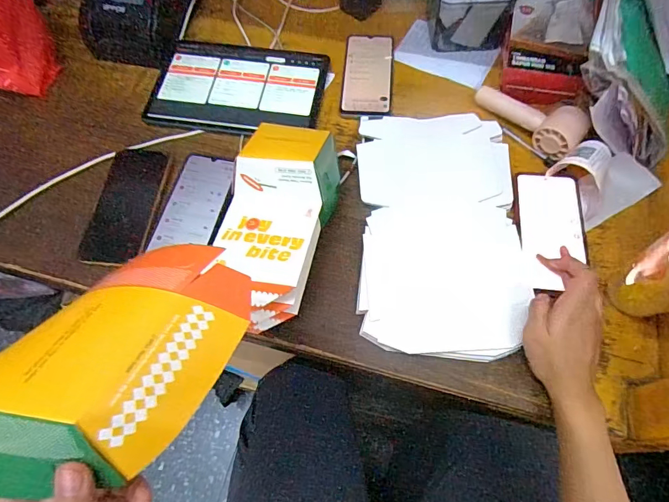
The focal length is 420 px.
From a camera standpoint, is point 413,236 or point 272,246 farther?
point 413,236

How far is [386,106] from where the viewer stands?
2.013ft

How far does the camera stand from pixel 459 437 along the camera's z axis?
56.4 cm

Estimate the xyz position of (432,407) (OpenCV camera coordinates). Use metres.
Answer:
(0.135, 0.217, 0.588)

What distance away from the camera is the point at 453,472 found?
0.547 meters

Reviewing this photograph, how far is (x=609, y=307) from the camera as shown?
480mm

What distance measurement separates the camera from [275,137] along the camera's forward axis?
0.512 m

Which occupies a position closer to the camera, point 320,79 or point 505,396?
point 505,396

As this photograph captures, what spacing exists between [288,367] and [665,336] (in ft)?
1.522

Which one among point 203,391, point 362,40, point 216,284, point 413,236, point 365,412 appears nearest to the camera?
point 203,391

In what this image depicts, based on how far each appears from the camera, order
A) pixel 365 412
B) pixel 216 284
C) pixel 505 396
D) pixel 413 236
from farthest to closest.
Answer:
1. pixel 365 412
2. pixel 413 236
3. pixel 505 396
4. pixel 216 284

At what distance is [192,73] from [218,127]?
10.6 centimetres

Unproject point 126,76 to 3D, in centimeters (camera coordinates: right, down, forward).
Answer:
(-32.5, -27.3, 66.2)

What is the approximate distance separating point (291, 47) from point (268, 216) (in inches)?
13.53

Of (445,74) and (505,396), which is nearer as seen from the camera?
(505,396)

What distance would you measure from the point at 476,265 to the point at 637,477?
0.305 meters

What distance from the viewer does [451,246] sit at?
1.695 feet

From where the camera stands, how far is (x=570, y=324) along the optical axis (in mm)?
407

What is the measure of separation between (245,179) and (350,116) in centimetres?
21.6

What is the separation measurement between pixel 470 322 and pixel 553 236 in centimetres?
14.8

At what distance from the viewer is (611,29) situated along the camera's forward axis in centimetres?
45.3

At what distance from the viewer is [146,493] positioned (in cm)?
22.7

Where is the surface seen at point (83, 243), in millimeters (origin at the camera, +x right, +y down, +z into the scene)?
(-329, -10, 554)
